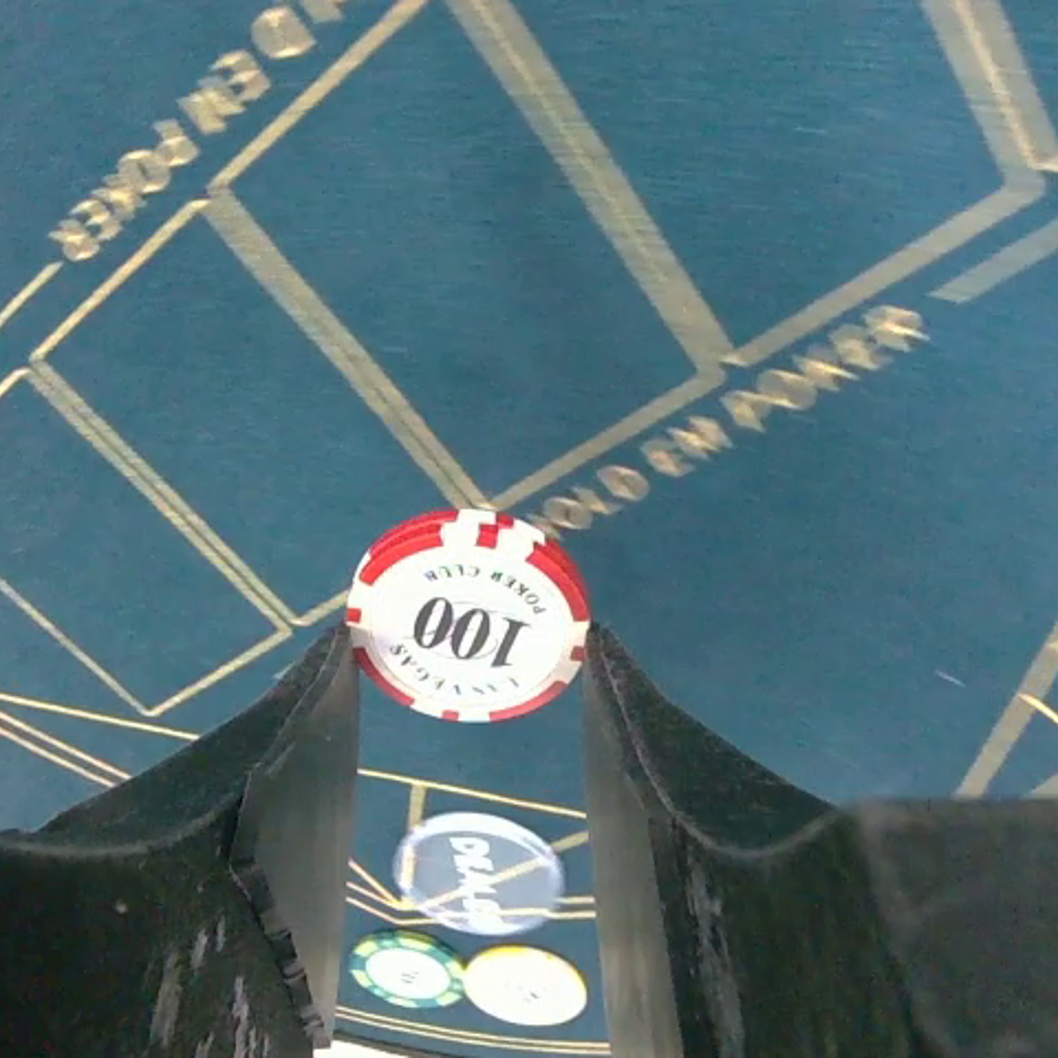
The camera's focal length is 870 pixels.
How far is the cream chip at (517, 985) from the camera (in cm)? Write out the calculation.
Real size: about 4.2 cm
Edges: (463, 985), (585, 985)
Apparent size = 585 - 463 = 122 px
Distance = focal length * real size / apparent size = 870 * 4.2 / 122 = 30.0 cm
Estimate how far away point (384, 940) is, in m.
0.289
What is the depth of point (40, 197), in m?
0.175
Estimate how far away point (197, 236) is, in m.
0.175
